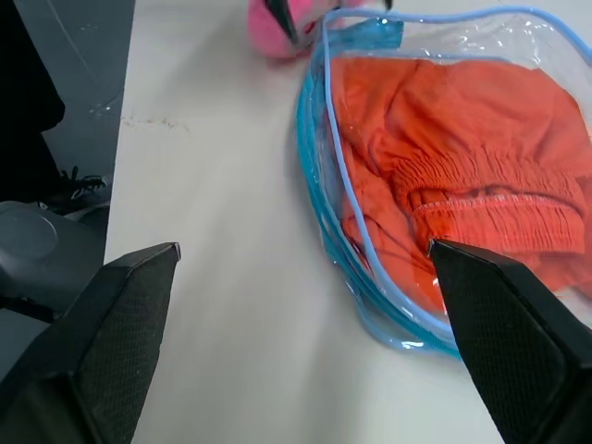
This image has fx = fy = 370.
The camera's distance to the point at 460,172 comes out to 0.209 meters.
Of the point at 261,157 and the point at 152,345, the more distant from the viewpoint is the point at 261,157.
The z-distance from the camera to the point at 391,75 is 0.254 meters.
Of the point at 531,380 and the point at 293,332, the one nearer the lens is the point at 531,380.
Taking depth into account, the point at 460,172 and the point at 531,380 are 0.167 meters apart.
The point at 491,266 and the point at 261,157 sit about 0.203 meters from each other.
